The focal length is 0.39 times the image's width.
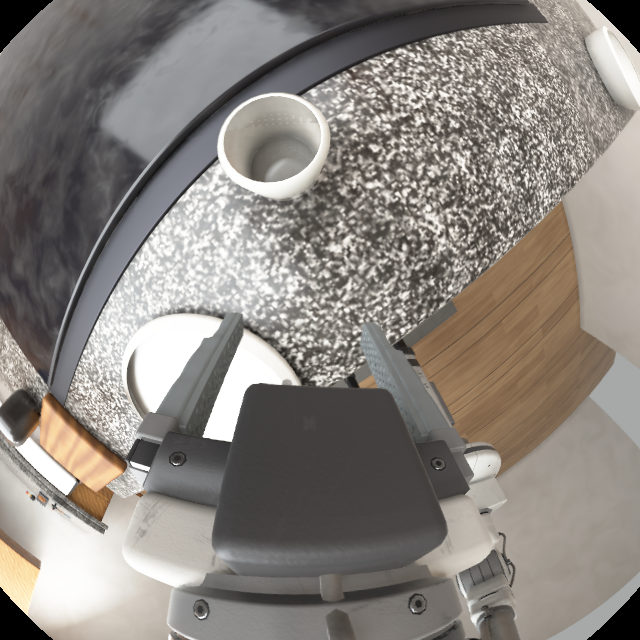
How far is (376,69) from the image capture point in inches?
6.23

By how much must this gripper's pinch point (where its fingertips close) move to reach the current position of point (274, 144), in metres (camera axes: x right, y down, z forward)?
(-0.030, -0.167, 0.021)

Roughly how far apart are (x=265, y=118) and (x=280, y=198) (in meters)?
0.066

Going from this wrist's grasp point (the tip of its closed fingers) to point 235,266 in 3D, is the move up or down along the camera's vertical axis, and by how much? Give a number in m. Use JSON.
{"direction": "up", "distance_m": 0.059}

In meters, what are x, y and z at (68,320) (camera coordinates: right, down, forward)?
(-0.353, 0.001, 0.226)

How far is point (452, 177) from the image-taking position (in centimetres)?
20.9

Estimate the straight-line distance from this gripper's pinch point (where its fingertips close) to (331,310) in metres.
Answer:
0.098

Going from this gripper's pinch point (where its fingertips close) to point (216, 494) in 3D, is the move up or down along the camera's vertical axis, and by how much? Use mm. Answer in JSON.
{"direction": "down", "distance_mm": 32}

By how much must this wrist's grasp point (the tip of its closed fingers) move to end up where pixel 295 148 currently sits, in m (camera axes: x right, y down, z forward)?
(-0.011, -0.163, 0.024)

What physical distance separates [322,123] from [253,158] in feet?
0.357

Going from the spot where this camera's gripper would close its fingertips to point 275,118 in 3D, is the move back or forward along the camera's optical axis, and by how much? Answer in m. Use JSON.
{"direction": "back", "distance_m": 0.024}

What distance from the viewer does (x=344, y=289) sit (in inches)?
9.98

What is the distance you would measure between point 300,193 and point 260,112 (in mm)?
74

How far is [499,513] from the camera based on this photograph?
6.655ft

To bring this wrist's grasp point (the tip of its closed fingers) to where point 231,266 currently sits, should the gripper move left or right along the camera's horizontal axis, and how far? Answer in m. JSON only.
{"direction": "left", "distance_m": 0.077}

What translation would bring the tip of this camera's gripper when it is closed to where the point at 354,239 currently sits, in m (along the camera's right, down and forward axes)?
(0.045, -0.084, 0.065)

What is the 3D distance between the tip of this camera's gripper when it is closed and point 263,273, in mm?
100

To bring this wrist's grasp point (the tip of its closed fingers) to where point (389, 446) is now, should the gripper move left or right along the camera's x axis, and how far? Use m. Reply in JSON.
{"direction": "right", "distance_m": 0.023}

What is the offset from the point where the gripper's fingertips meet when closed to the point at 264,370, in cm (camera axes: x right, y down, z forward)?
(-5.3, 5.3, 11.5)

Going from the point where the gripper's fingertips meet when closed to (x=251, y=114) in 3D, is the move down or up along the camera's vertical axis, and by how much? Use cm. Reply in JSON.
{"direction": "up", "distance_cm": 14.3}
